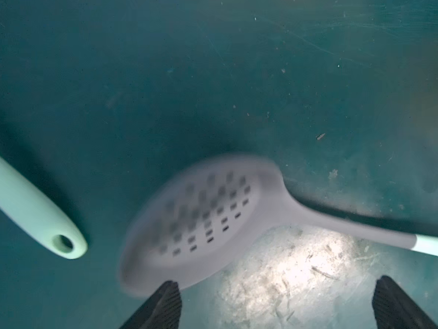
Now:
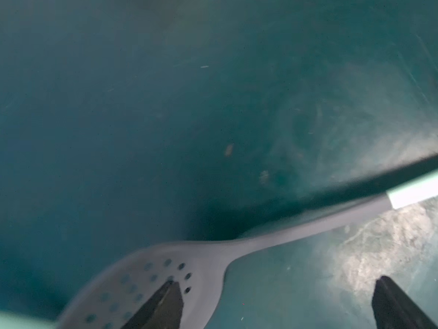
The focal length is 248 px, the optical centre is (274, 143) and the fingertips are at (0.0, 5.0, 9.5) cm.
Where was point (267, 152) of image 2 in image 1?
[345, 158]
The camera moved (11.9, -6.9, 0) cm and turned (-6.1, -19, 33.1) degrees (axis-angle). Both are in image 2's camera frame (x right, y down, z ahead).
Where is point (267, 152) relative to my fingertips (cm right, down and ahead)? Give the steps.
Same point in image 1: (345, 158)
Lens distortion: small
With the camera's turn undone = (345, 158) rotated by (6.1, 19, -33.1) degrees = (431, 58)
Disparity in x = 431 − 267 = 164 px
Pixels from centre = 431 − 274 = 157 px
Depth = (focal length × move right − pixels from centre × move ahead) ÷ disparity = (248 × 11.9 − 157 × 0) ÷ 164 = (2951.2 − 0) ÷ 164 = 2951.2 ÷ 164 = 18.0 cm
Right of the camera = (x − centre x) × depth ÷ focal length = (267 − 274) × 18.0 ÷ 248 = -0.5 cm
Down from the camera = (y − centre y) × depth ÷ focal length = (152 − 143) × 18.0 ÷ 248 = 0.7 cm
From the fingertips = (right, down, depth) − fingertips = (-0.5, 0.7, 18.0) − (0.0, 5.0, 9.5) = (-0.5, -4.3, 8.5) cm
Between the fingers? no
